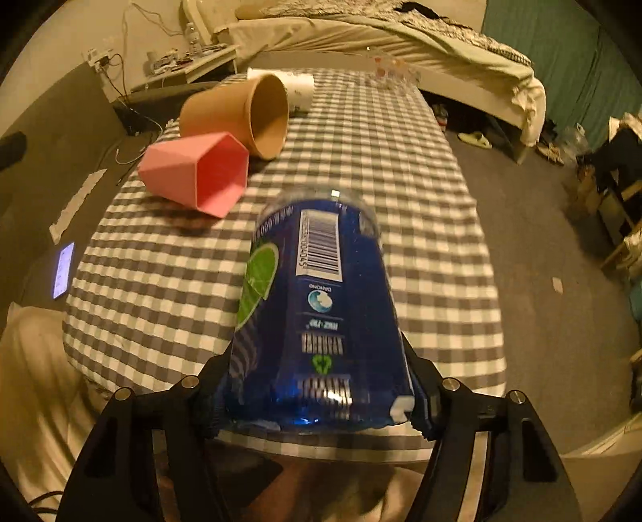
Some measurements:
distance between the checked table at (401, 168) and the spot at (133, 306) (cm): 27.0
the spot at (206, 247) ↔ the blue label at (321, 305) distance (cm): 13.5
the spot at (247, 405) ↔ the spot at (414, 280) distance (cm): 13.7
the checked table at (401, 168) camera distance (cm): 22.2
